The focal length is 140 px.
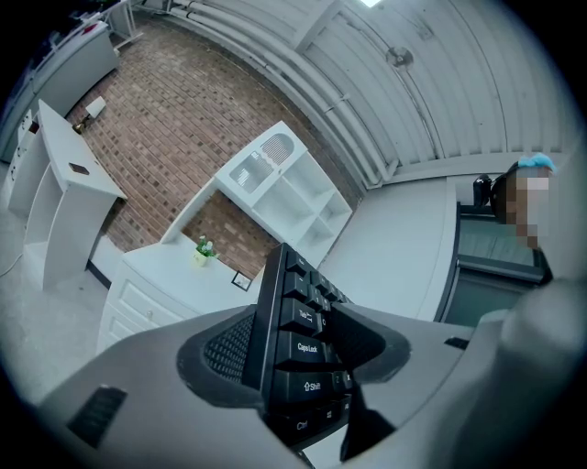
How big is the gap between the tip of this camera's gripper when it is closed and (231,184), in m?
0.845

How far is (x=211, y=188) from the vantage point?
0.833m

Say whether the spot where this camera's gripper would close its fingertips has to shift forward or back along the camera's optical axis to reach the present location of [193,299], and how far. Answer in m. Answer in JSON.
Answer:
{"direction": "forward", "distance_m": 0.473}

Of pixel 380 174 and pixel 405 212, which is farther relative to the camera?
pixel 380 174

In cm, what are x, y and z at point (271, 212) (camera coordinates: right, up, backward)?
(-19.5, 19.2, -116.1)

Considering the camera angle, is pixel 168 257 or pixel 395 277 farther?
pixel 395 277

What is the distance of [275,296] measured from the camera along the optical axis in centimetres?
10.3

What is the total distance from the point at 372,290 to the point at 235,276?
1.136 metres

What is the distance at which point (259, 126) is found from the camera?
1096 millimetres

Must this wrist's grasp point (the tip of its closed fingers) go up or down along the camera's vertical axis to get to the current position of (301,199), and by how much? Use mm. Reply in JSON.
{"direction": "up", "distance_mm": 333}

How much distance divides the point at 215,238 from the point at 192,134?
92.0cm

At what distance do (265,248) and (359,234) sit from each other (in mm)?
1043

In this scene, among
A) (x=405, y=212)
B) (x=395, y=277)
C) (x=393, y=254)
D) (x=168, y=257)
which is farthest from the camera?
(x=405, y=212)

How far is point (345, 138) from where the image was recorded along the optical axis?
1.252 meters

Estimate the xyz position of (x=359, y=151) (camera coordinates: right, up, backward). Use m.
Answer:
(0.709, 0.915, -1.289)

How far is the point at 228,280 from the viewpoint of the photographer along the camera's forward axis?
3.289 feet

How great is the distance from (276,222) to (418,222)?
1344 mm

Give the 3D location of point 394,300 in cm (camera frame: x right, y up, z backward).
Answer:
(75.8, -49.4, -84.7)

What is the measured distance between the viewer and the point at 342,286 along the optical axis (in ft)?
4.097

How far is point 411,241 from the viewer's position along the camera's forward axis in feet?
3.333

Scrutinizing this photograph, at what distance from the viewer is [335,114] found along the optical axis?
1111mm

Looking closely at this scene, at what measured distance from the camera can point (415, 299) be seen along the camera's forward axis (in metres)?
0.750

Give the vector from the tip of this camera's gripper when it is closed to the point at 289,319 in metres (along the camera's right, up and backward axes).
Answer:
(-0.011, -0.006, 0.021)

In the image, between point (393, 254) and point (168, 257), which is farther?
point (393, 254)

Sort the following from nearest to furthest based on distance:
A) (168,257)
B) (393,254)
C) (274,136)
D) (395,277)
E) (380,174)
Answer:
(168,257), (274,136), (395,277), (393,254), (380,174)

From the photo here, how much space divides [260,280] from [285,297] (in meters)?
1.040

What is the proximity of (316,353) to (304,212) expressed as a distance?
114.3 centimetres
